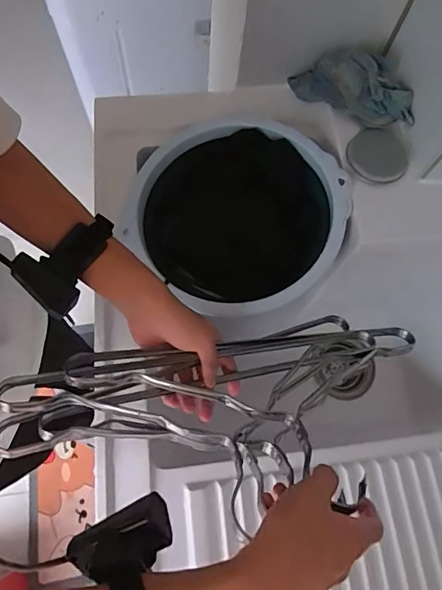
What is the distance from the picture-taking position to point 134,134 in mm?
661

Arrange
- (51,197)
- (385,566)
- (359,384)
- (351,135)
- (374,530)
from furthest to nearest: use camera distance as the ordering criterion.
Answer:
(359,384)
(351,135)
(385,566)
(51,197)
(374,530)

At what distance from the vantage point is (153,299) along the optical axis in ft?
1.504

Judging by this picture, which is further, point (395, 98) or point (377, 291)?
point (377, 291)

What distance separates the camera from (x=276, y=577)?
303 mm

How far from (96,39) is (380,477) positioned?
969 mm

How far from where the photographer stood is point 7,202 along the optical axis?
0.427 meters

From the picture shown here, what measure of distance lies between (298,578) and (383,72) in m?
0.563

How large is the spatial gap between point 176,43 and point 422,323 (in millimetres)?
760

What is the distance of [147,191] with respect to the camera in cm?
65.4

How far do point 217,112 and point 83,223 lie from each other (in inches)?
12.72

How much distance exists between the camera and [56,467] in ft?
4.413

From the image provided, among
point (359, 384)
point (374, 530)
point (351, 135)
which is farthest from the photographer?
point (359, 384)

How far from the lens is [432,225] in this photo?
61.5 centimetres

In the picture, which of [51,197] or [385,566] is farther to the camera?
[385,566]

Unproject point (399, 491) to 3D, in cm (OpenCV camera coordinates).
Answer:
(20.7, 22.2, 55.7)

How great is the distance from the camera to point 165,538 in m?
0.347

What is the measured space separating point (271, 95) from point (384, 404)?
0.663 m

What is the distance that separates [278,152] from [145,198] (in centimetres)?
20.4

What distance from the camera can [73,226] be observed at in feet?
1.440

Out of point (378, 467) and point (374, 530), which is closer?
point (374, 530)

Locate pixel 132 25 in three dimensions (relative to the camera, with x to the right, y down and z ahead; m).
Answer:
(-0.189, -0.580, 0.908)

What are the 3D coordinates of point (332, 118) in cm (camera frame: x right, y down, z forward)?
(16.1, -25.8, 63.0)
